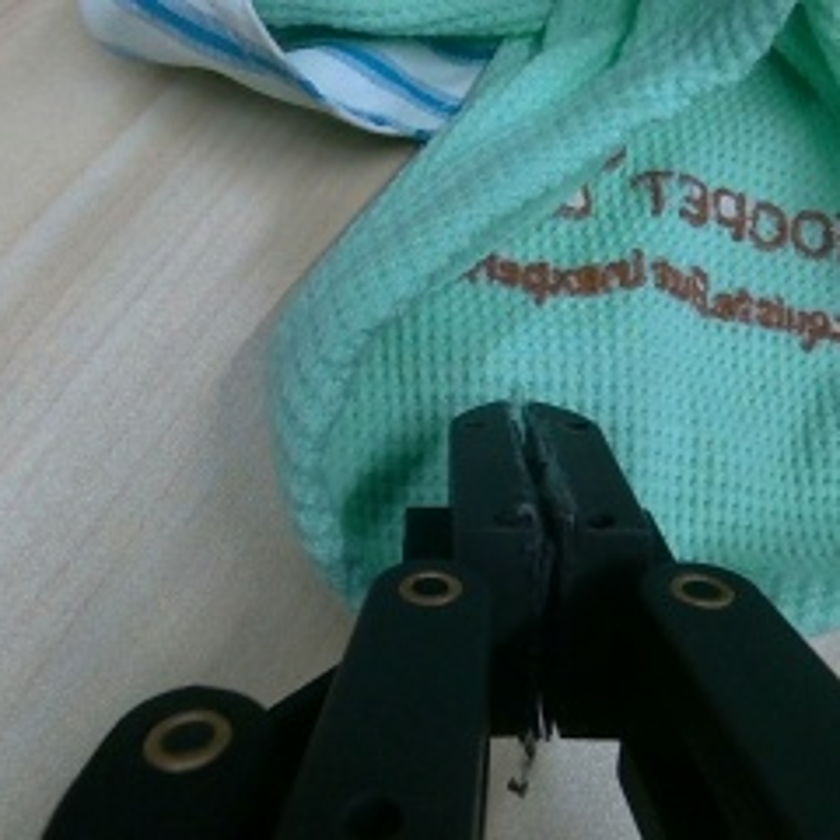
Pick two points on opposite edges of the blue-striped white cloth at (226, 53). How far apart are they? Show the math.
True size ≈ 6.2 cm
Edges: (91, 32), (468, 92)
Size in pixels = √((468 − 91)² + (92 − 32)²) = 382 px
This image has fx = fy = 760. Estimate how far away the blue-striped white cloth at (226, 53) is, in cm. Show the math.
Depth = focal length × true size / size in pixels = 760 × 6.2 / 382 = 12.3 cm
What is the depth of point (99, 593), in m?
0.104
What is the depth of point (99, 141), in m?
0.122
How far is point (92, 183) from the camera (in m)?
0.120
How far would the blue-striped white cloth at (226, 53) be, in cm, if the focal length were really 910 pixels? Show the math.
Depth = focal length × true size / size in pixels = 910 × 6.2 / 382 = 14.8 cm
